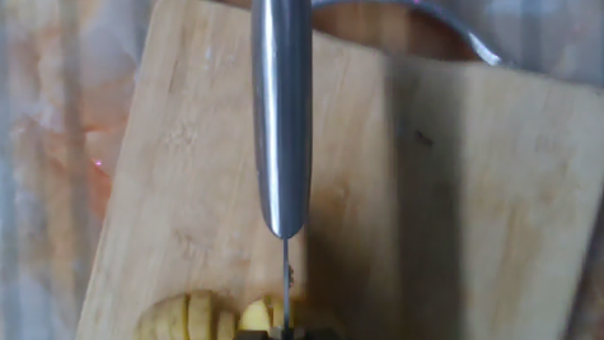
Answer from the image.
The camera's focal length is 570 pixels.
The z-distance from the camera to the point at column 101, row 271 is 11in.
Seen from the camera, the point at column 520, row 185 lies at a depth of 11in.
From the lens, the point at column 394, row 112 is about 11in away.
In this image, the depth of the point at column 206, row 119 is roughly 11in.
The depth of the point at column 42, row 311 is 12in.
